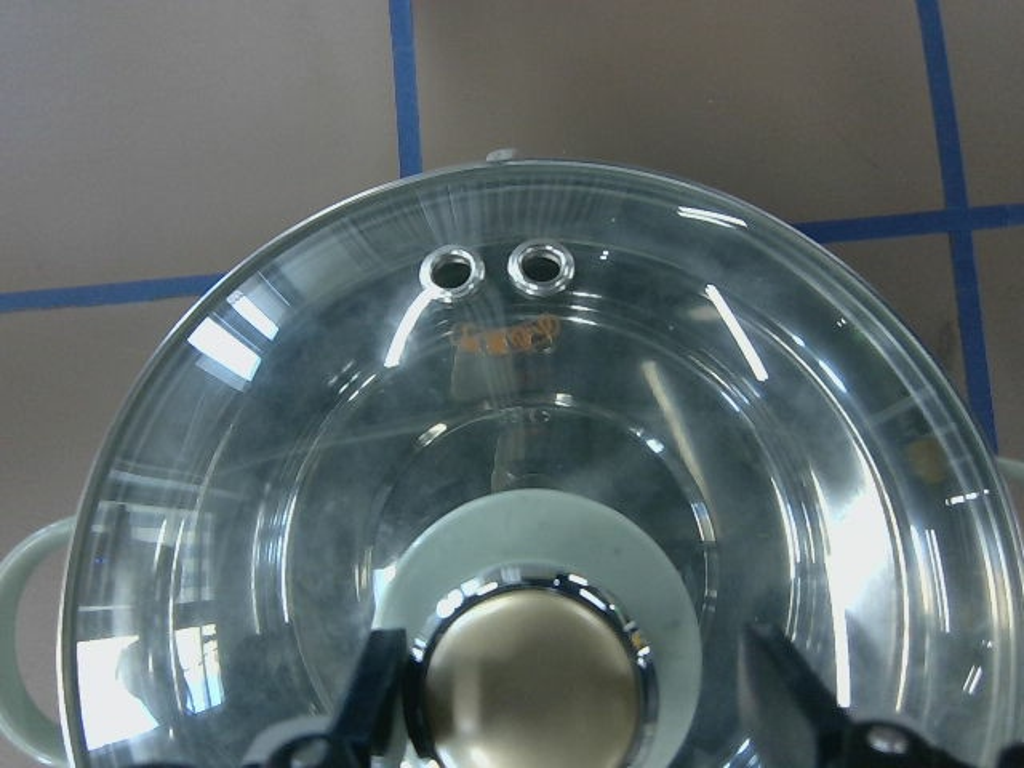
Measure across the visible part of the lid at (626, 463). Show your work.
True span ≈ 21.9 cm
Endpoints: (97, 467), (991, 461)
Span in pixels = √((991 − 97)² + (467 − 461)²) = 894 px
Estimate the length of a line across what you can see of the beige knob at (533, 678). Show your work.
True span ≈ 3.9 cm
Endpoints: (426, 678), (637, 678)
Span in pixels = 637 − 426 = 211 px
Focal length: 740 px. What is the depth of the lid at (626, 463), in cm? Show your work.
Depth = focal length × true span / span in pixels = 740 × 21.9 / 894 = 18.1 cm
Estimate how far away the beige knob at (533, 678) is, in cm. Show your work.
Depth = focal length × true span / span in pixels = 740 × 3.9 / 211 = 13.7 cm
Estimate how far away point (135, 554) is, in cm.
19.3
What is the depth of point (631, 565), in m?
0.155
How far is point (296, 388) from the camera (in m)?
0.198
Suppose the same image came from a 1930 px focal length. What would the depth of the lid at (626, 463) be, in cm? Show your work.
Depth = focal length × true span / span in pixels = 1930 × 21.9 / 894 = 47.3 cm
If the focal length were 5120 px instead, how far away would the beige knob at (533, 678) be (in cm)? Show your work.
Depth = focal length × true span / span in pixels = 5120 × 3.9 / 211 = 94.6 cm
